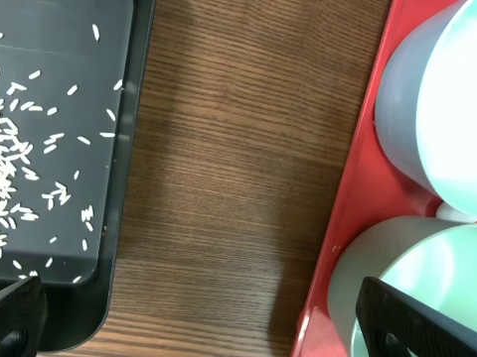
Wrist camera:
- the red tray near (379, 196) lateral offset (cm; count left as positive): -11.3
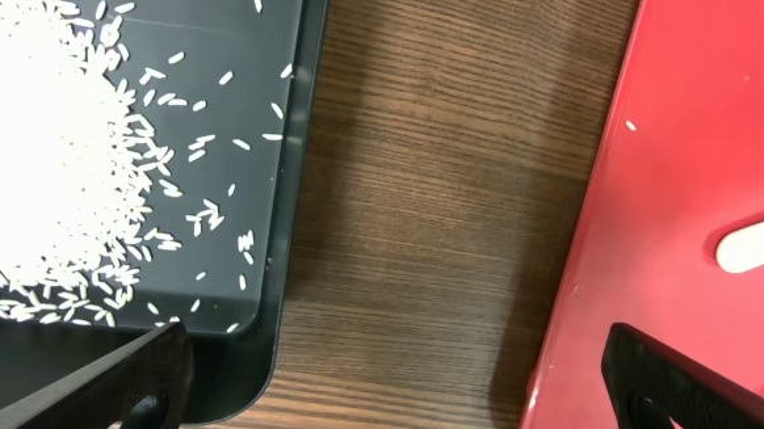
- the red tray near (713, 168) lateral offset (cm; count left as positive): -15.4
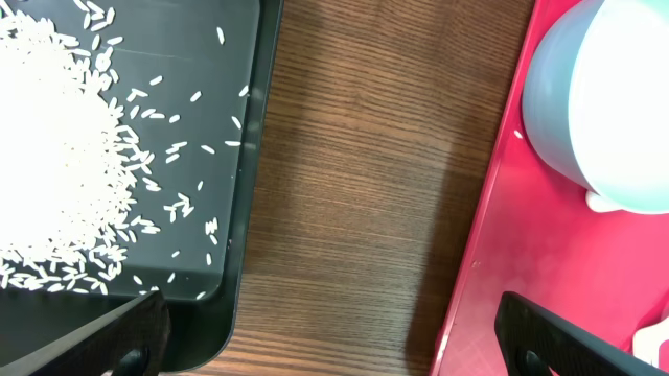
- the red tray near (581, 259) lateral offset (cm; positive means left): -16.6
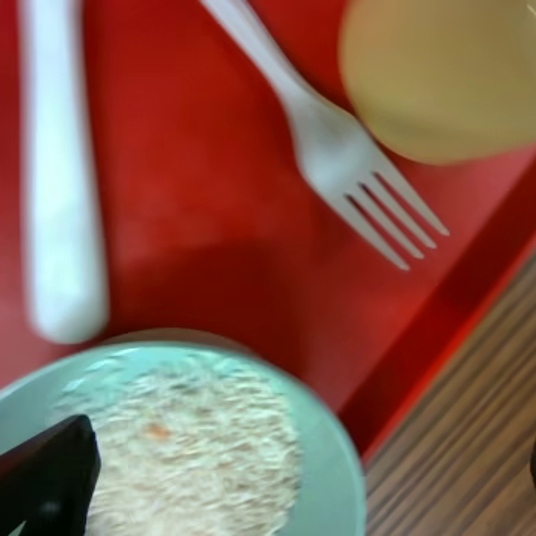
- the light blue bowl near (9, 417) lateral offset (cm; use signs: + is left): 9.0
